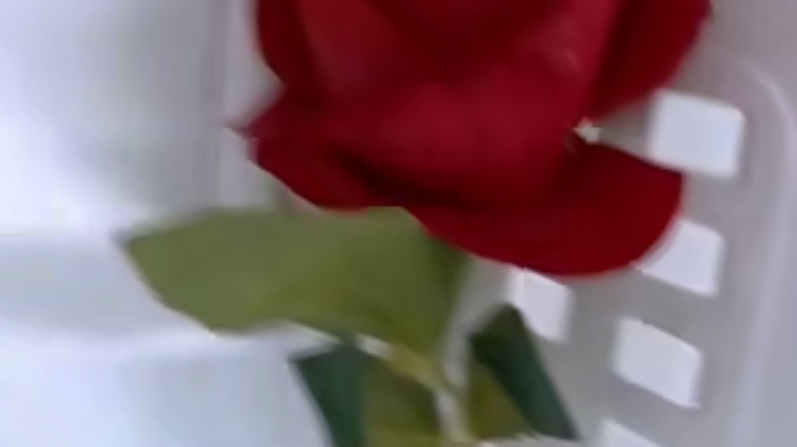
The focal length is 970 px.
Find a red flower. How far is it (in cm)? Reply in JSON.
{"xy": [461, 55], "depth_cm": 16.6}
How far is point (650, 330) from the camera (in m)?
0.205
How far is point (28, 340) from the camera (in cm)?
20.0
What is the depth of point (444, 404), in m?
0.211
